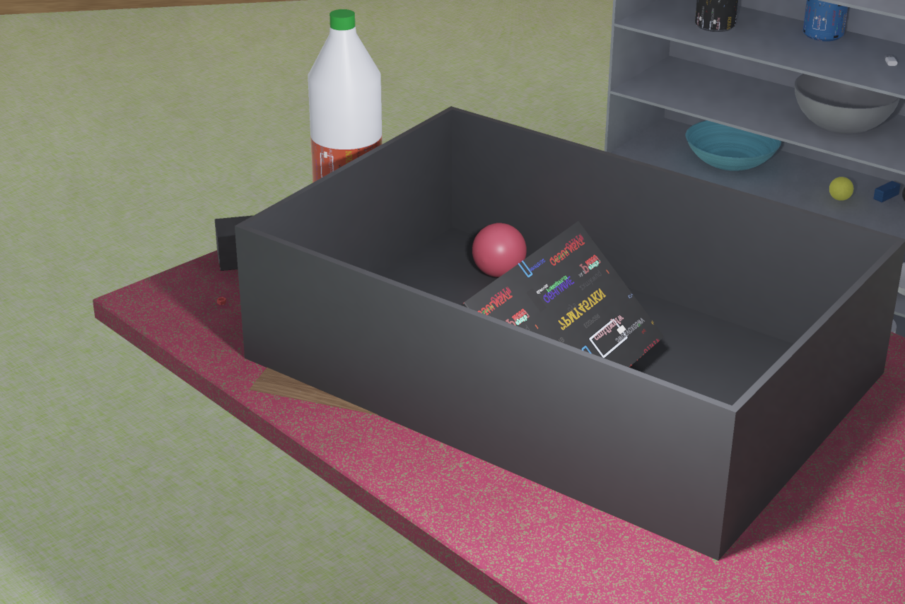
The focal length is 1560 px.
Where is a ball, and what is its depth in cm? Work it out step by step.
Pixel: (498, 249)
Opposite edges: (475, 263), (519, 232)
Apparent size = √((519 - 475)² + (263 - 232)²) = 54 px
Actual size ≈ 6.5 cm
Depth = focal length × actual size / apparent size = 1560 × 6.5 / 54 = 187.8 cm
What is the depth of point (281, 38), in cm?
428.4
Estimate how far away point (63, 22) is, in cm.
438.1
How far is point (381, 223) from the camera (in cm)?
190.4
